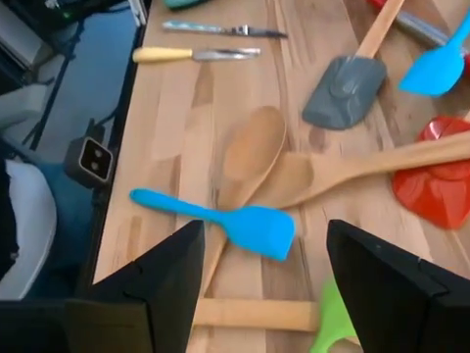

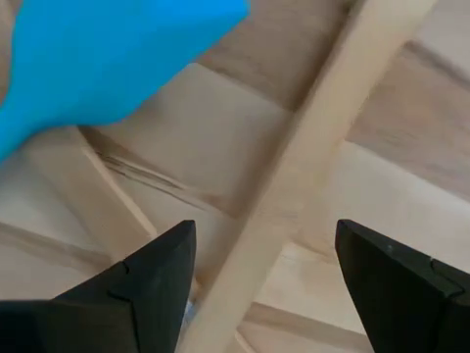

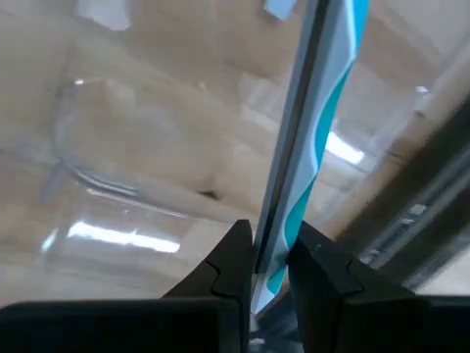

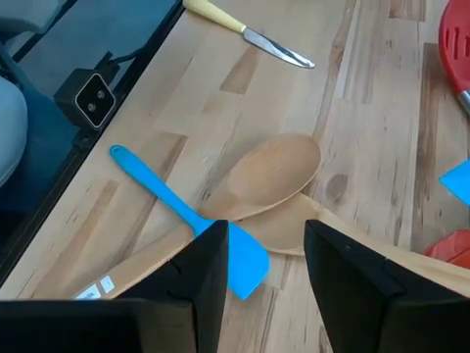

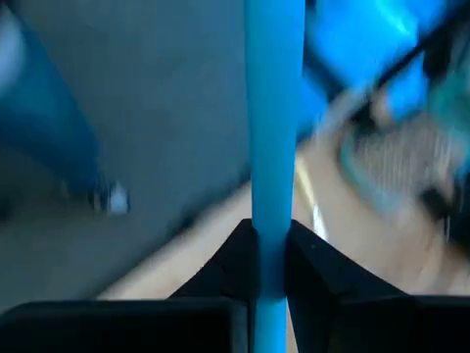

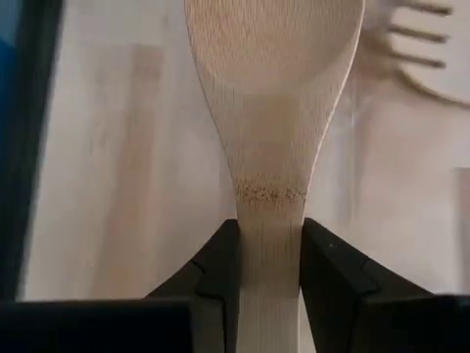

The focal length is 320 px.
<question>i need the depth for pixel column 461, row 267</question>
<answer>13.0 cm</answer>
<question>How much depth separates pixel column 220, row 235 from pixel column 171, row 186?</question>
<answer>4.9 cm</answer>
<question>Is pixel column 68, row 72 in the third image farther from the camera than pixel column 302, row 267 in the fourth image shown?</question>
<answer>nope</answer>
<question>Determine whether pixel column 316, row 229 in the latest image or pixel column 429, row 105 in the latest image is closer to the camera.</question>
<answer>pixel column 316, row 229 in the latest image</answer>
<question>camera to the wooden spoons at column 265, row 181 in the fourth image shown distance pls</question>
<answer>28.1 cm</answer>
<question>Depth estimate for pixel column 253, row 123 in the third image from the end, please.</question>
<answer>33.3 cm</answer>
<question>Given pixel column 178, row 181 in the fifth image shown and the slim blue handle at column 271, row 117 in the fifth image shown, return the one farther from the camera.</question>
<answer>pixel column 178, row 181 in the fifth image shown</answer>
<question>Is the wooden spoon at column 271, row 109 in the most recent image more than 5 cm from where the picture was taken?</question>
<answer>yep</answer>
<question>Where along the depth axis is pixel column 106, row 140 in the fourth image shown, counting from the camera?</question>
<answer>34.1 cm</answer>
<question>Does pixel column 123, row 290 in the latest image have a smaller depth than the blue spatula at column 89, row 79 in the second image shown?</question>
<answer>nope</answer>
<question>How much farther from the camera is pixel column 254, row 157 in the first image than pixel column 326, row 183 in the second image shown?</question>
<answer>18.1 cm</answer>
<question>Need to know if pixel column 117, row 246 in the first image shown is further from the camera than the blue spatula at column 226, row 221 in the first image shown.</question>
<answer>yep</answer>
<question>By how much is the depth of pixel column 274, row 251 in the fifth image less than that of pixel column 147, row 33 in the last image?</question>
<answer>5.5 cm</answer>
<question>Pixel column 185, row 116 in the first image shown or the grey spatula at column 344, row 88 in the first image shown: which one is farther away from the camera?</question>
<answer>pixel column 185, row 116 in the first image shown</answer>
